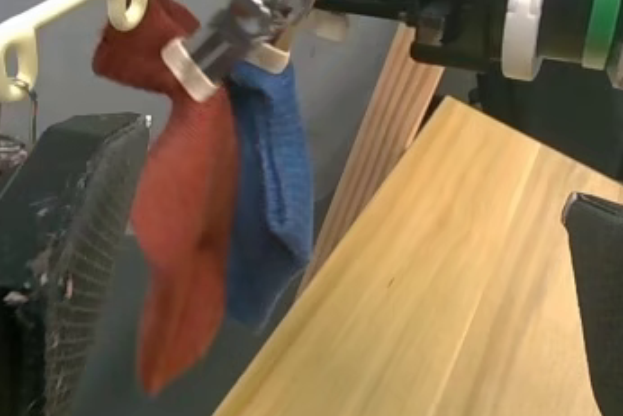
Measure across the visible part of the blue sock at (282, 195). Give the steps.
Actual size ≈ 2.7 cm
Edges: (239, 195), (313, 195)
Apparent size = 313 - 239 = 74 px
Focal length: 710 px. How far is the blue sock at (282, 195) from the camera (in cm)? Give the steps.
Distance = focal length · actual size / apparent size = 710 · 2.7 / 74 = 25.9 cm
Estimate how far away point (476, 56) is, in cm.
25.4
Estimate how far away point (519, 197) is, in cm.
51.3
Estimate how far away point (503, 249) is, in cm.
47.5
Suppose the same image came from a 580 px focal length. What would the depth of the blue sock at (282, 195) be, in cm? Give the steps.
Distance = focal length · actual size / apparent size = 580 · 2.7 / 74 = 21.2 cm
